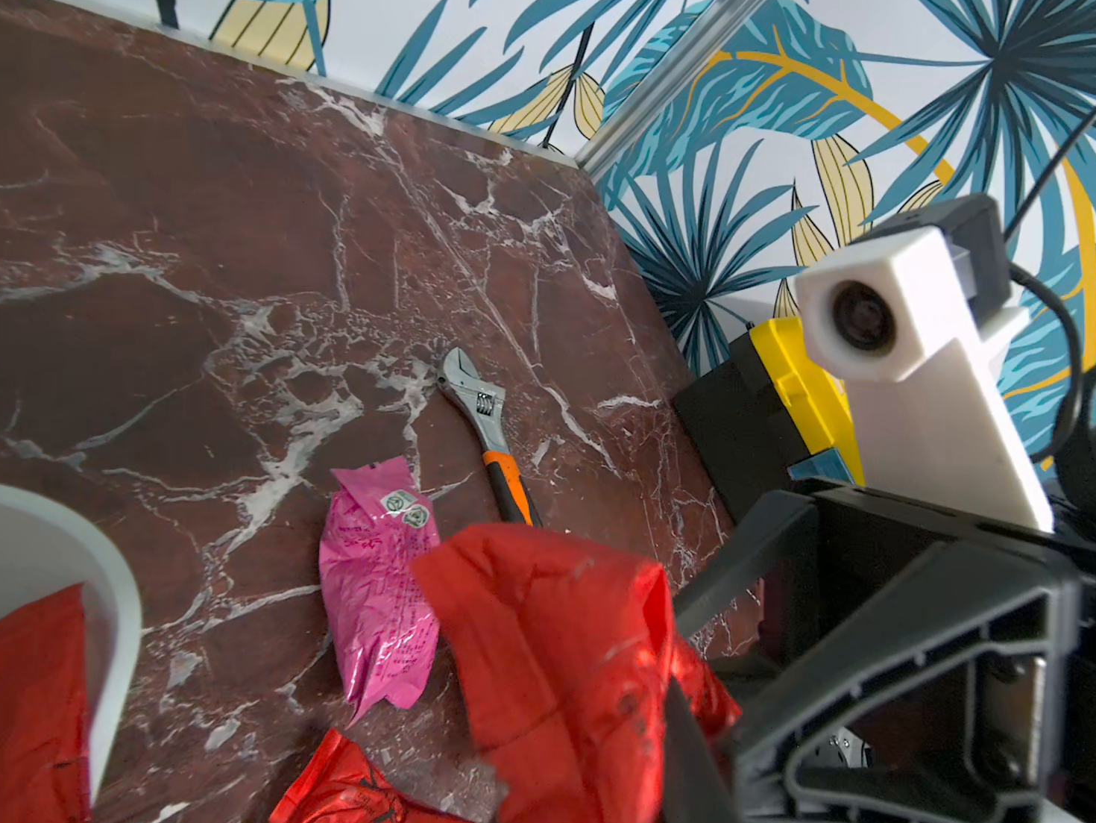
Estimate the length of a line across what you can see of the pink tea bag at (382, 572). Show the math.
Actual size ≈ 12.2 cm
Endpoints: (361, 467), (409, 706)
Size in the image = √((409 - 361)² + (706 - 467)²) = 244 px
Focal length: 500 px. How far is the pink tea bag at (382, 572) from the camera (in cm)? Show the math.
Distance from the camera = focal length · actual size / size in the image = 500 · 12.2 / 244 = 25.0 cm
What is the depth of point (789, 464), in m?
0.558
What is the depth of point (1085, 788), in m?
0.116
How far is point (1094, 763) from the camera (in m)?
0.113
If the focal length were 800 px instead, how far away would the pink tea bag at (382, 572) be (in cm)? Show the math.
Distance from the camera = focal length · actual size / size in the image = 800 · 12.2 / 244 = 40.0 cm
